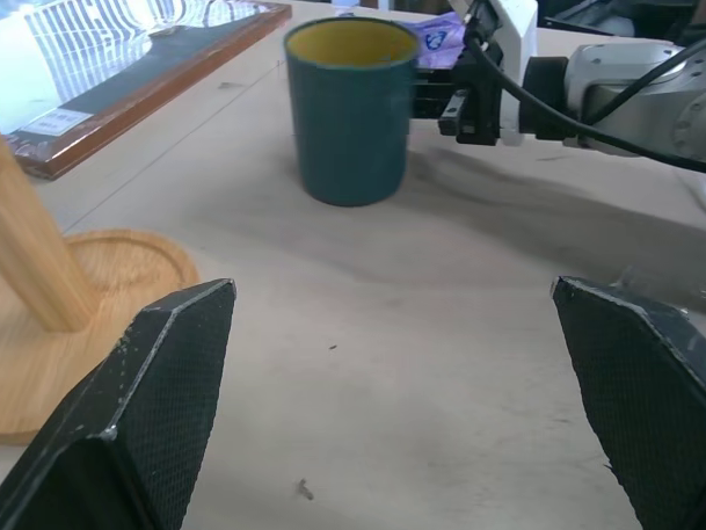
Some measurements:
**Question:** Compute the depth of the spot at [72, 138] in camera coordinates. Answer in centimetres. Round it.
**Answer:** 35 centimetres.

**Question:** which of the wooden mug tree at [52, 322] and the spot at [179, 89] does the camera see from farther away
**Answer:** The spot at [179, 89].

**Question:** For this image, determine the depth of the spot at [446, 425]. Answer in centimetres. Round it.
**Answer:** 19 centimetres.

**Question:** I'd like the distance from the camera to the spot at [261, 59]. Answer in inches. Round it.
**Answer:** 19 inches.

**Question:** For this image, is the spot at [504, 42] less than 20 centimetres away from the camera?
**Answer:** No.

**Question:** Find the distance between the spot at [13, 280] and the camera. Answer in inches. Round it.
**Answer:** 8 inches.

